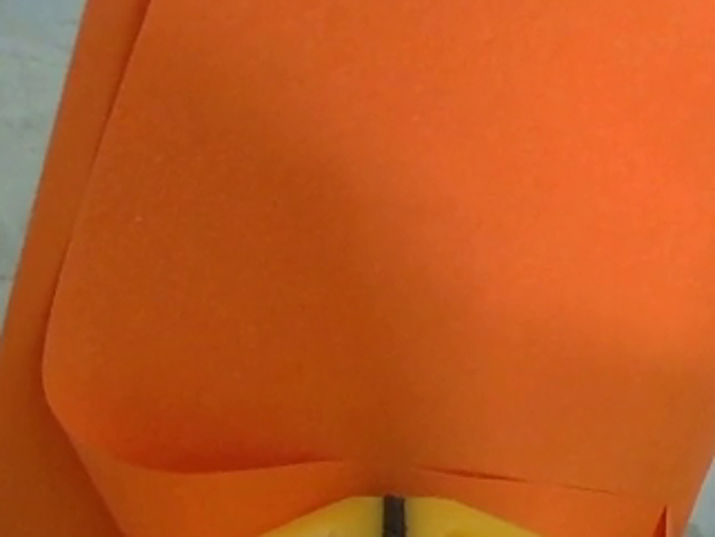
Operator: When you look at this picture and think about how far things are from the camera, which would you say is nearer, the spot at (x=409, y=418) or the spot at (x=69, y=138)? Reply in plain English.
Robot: The spot at (x=69, y=138) is closer to the camera.
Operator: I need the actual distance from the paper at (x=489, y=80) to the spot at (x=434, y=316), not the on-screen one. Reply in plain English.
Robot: approx 0.025m
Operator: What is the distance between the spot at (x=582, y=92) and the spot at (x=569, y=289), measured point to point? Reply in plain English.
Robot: I'd say 0.023m.
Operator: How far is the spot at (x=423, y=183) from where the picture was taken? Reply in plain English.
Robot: The camera is 0.087m from the spot at (x=423, y=183).
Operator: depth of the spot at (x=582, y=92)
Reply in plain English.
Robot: Somewhere near 0.096m.
